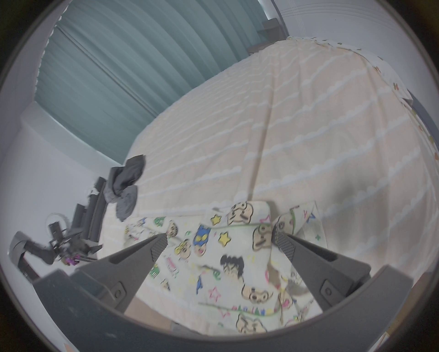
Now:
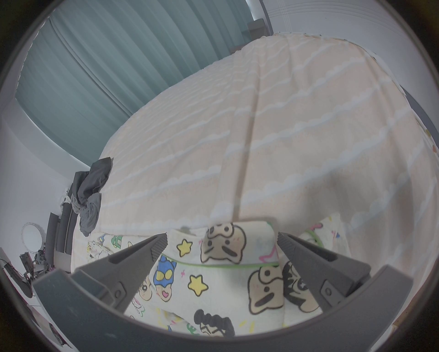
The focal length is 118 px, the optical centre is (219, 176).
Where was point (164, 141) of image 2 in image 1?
[196, 145]
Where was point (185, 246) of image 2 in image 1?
[216, 218]
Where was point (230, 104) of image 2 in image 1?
[248, 116]
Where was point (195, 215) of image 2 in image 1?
[223, 200]
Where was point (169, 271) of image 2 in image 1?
[205, 234]
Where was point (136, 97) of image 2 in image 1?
[159, 97]
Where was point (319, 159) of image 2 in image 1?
[309, 164]
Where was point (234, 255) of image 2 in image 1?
[246, 219]
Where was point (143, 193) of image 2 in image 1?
[182, 185]
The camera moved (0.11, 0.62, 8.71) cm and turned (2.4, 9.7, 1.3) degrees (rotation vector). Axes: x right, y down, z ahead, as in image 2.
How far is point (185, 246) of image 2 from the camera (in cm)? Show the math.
In image 1: (216, 218)
Lens distortion: too large to triangulate
Depth by eye: about 13.2 cm
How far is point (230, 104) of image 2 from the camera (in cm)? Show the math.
In image 1: (248, 116)
Lens distortion: too large to triangulate
Depth by eye: about 26.2 cm
